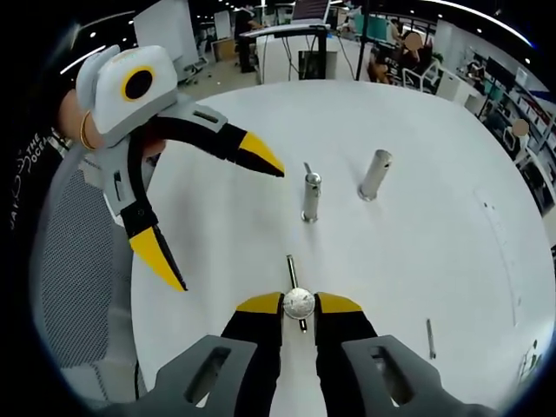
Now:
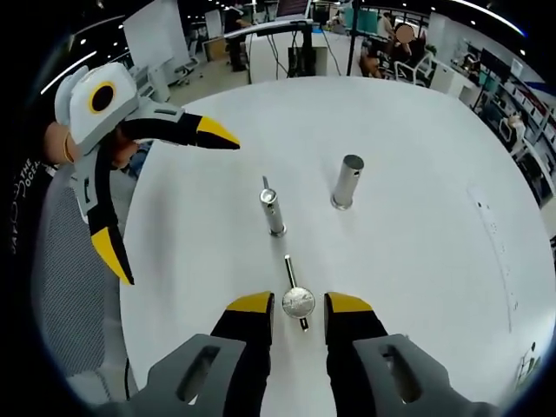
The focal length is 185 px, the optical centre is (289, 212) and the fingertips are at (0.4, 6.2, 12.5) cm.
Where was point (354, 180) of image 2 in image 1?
[383, 172]
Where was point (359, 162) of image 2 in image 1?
[388, 157]
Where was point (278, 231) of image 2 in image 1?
[311, 217]
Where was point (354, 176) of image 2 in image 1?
[384, 169]
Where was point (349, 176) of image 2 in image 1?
[379, 168]
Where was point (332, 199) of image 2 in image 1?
[358, 190]
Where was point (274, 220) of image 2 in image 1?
[313, 204]
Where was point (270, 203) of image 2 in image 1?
[315, 186]
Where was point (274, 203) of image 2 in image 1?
[318, 186]
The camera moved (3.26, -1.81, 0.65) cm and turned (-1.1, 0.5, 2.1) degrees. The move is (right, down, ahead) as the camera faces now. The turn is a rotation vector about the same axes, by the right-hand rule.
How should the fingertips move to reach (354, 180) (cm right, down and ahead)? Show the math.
In image 1: (383, 172)
Lens distortion: too large to triangulate
Depth ~ 16.2 cm
Right of the camera ~ 6.1 cm
Down from the camera ~ -3.0 cm
Offset = (right, down, depth) - fingertips = (6.1, -3.0, 16.2) - (0.4, 6.2, 12.5) = (5.7, -9.2, 3.7) cm
Would the fingertips close on that exact spot? no
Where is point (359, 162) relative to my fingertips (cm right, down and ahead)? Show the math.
In image 1: (388, 157)
Lens distortion: too large to triangulate
Depth ~ 15.3 cm
Right of the camera ~ 6.3 cm
Down from the camera ~ -4.4 cm
Offset = (right, down, depth) - fingertips = (6.3, -4.4, 15.3) - (0.4, 6.2, 12.5) = (5.9, -10.6, 2.8) cm
Would the fingertips close on that exact spot? no
